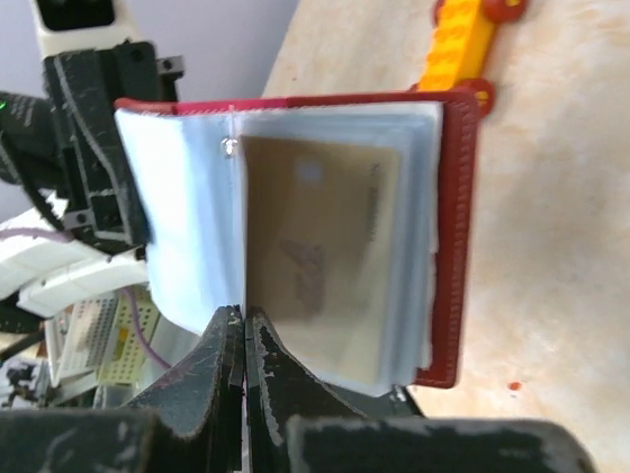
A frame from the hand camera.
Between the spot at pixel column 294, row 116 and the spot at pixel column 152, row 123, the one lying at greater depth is the spot at pixel column 152, row 123.
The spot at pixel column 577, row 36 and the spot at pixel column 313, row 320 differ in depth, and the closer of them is the spot at pixel column 313, row 320.
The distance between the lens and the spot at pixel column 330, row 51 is 547 mm.
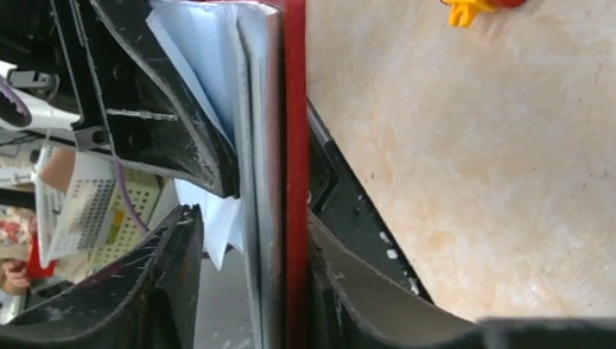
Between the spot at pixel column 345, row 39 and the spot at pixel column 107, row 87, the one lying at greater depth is the spot at pixel column 345, row 39.
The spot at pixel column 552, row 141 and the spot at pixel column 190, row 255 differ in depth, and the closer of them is the spot at pixel column 190, row 255.
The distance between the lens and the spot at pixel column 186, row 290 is 105 mm.
